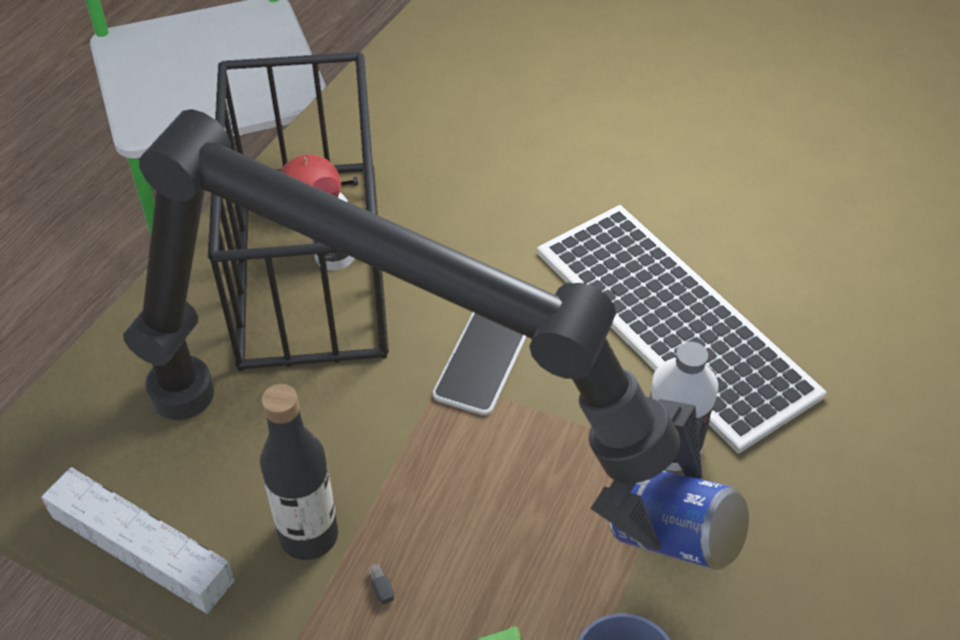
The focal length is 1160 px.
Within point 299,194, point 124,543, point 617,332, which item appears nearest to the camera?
point 299,194

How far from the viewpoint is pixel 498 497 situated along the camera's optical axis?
120.2 cm

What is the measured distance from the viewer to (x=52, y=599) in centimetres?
215.0

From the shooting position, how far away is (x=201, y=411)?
1.265 meters

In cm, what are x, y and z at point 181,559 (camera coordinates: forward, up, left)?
(111.0, -22.9, 28.6)

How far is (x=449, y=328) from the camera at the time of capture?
53.14 inches

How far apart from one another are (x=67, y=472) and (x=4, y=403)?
1.394 metres

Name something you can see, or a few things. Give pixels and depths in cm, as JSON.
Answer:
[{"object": "bottle", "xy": [296, 479], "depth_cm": 104.7}, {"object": "can", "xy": [693, 519], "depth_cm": 100.7}]

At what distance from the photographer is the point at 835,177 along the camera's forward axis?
151.9 centimetres

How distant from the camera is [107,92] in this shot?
2382 millimetres

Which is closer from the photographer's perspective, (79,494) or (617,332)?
(79,494)

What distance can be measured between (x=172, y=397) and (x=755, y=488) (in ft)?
2.048

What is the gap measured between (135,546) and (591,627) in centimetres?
44.5

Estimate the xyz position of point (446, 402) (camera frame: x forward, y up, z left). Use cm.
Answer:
(127.5, -9.1, 3.7)

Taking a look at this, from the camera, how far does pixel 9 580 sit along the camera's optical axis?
217.5cm

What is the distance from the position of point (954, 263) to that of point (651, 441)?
65.5 centimetres

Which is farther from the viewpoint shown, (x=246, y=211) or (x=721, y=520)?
(x=246, y=211)

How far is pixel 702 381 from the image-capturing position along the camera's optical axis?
1.135m
